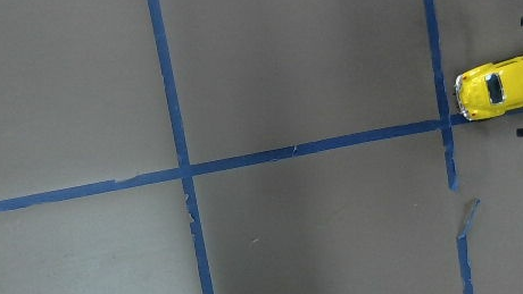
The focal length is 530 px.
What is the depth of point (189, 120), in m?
0.475
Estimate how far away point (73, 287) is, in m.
0.486
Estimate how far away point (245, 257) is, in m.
0.490
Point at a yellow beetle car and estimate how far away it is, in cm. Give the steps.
Location: (495, 89)
Edges: (504, 61), (517, 107)
Span in pixels = √((517 - 504)² + (107 - 61)²) = 48 px
Real span ≈ 4.1 cm
Depth = focal length × real span / span in pixels = 530 × 4.1 / 48 = 45.3 cm
